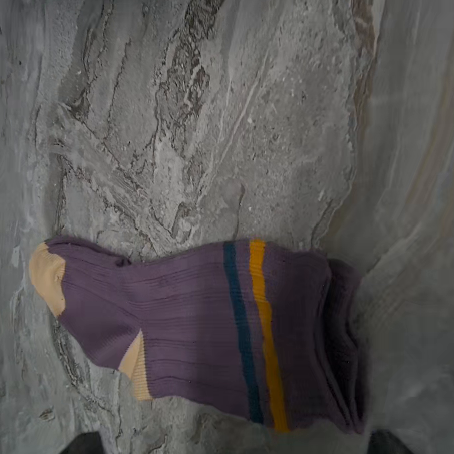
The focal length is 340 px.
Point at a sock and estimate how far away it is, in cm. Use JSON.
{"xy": [220, 323], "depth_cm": 20.9}
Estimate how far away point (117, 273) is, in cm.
26.2
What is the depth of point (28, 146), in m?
0.348
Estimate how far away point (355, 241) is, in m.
0.156
